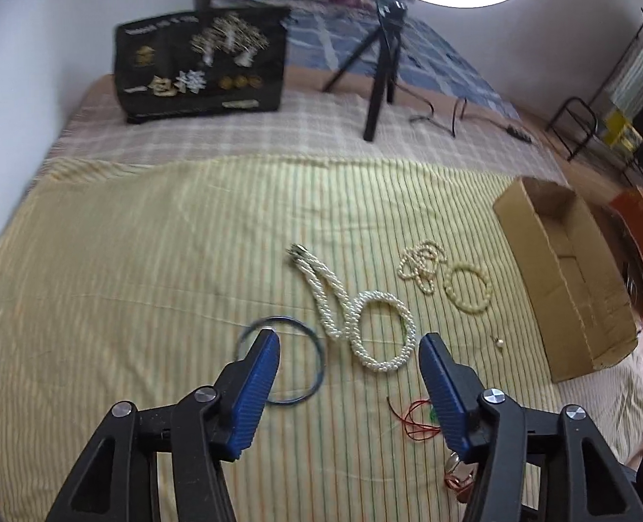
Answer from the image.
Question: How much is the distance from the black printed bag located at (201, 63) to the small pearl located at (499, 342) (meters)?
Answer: 0.469

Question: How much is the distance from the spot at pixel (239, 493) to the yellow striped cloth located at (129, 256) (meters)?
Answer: 0.215

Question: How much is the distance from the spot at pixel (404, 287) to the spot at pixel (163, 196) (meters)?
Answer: 0.254

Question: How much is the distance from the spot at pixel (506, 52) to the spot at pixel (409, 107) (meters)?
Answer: 1.583

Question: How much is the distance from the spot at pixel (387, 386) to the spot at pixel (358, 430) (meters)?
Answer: 0.043

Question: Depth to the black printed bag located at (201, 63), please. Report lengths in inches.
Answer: 11.6

